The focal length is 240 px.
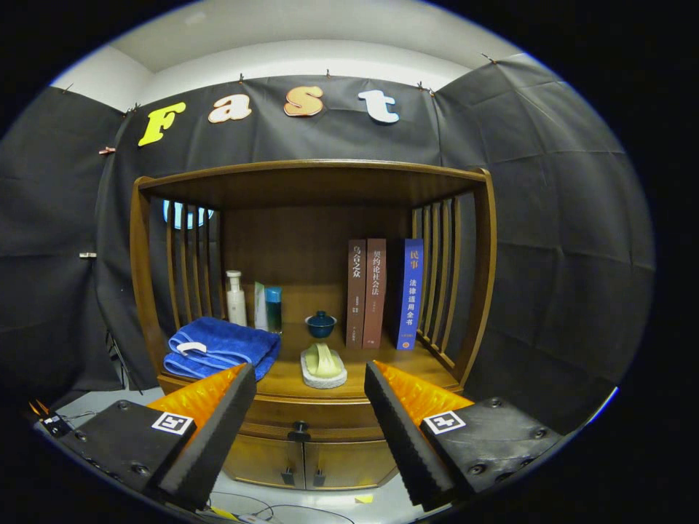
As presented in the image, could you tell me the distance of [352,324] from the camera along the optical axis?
0.490m

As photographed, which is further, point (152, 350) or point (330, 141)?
point (330, 141)

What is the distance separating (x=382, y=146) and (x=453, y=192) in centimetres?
78.8

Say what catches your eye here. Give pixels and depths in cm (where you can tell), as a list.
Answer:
- worktop (408, 367)
- white bottle (236, 299): 50.8 cm
- teal tube (273, 309): 52.2 cm
- cabinet (311, 291): 63.9 cm
- small lidded cup (321, 323): 53.0 cm
- folded blue towel (222, 348): 33.7 cm

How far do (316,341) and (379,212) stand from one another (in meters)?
0.420

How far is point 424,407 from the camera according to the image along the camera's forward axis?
0.275 ft

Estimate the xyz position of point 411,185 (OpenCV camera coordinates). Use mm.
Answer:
(108, -147, 378)

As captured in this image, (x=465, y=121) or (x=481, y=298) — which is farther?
(x=465, y=121)

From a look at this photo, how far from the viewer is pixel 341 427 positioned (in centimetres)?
30.4

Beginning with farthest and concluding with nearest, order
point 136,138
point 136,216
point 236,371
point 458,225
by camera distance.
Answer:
point 136,138, point 458,225, point 136,216, point 236,371

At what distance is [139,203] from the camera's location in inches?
10.34

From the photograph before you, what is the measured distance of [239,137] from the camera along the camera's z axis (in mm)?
916

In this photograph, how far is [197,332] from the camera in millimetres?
358

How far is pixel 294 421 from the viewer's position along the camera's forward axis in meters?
0.296

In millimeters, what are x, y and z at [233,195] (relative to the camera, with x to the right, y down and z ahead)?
(-224, -155, 415)

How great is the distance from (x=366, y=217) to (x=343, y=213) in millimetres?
64

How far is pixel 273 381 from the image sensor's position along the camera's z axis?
340 mm
